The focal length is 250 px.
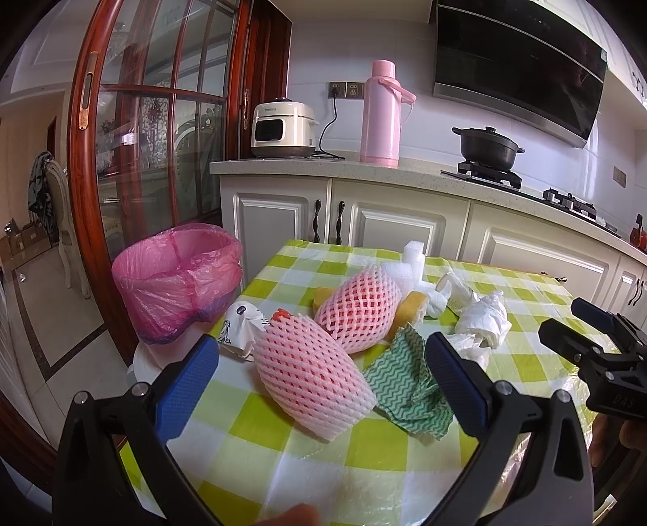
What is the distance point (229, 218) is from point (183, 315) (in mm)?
531

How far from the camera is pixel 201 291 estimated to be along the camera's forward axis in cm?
32.1

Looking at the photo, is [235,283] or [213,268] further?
[235,283]

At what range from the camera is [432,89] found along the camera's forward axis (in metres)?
0.827

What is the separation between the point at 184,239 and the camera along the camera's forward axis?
47.9 cm

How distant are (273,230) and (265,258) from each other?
10.5cm

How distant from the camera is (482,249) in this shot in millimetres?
594

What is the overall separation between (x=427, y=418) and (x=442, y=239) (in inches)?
20.70

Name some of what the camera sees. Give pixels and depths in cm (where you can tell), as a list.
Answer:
- wood-framed glass door [162,121]
- rice cooker [283,128]: 77.5 cm
- pink thermos [380,115]: 68.7 cm
- black pot [487,148]: 63.6 cm
- green wavy cloth [409,380]: 24.7 cm
- green-checked table [251,441]: 18.2 cm

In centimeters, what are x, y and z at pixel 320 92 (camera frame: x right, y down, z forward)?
(-1.2, -86.3, 102.0)

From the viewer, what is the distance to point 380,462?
16.7cm

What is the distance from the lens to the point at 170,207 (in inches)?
28.54

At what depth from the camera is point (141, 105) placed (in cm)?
47.4

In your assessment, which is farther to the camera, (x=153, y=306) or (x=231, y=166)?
(x=231, y=166)

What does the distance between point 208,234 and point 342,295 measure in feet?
1.117

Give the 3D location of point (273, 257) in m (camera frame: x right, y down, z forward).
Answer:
(-0.107, -0.018, 0.538)

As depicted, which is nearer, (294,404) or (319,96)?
(294,404)

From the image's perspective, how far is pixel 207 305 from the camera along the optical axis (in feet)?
1.098
